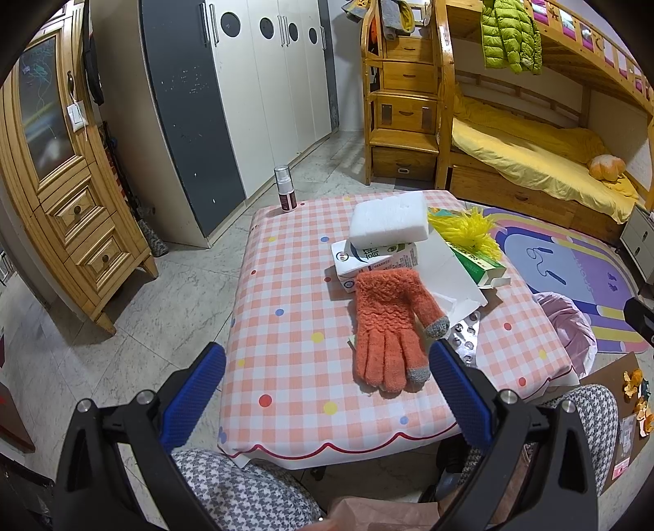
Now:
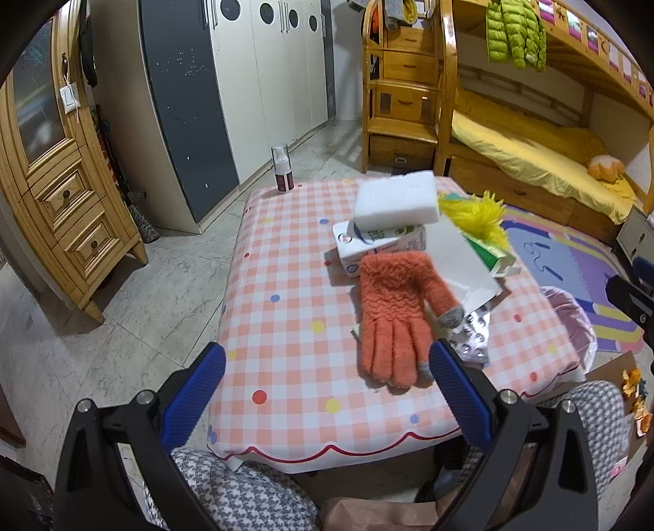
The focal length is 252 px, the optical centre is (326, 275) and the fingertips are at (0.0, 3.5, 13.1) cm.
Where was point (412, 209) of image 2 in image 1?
[402, 228]
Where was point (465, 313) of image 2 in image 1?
[450, 323]
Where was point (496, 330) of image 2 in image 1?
[485, 338]
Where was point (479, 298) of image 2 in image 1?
[466, 309]
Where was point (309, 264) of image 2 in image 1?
[310, 280]
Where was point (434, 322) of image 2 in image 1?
[422, 332]
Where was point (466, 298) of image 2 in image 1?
[453, 310]
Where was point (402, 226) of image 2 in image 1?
[394, 244]
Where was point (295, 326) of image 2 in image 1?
[297, 337]
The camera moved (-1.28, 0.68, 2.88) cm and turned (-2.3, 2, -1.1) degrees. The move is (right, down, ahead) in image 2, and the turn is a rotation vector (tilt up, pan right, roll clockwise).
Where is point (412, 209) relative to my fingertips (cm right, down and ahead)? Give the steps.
Match in image 1: (402, 228)
Lens distortion: too large to triangulate
Depth ≈ 25.9 cm
Right of the camera ≈ 9.5 cm
Down from the camera ≈ -7.3 cm
From the fingertips = (right, down, depth) − fingertips = (9.5, -7.3, 25.9) − (0.0, 3.5, 13.1) = (9.5, -10.8, 12.8) cm
Would closing now pinch that exact spot? no
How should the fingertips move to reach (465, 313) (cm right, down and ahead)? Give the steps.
Match in image 1: (450, 323)
Lens distortion: too large to triangulate
Depth ≈ 22.0 cm
Right of the camera ≈ 13.7 cm
Down from the camera ≈ 3.7 cm
From the fingertips = (right, down, depth) − fingertips = (13.7, 3.7, 22.0) − (0.0, 3.5, 13.1) = (13.7, 0.2, 8.9) cm
Would closing now pinch that exact spot? no
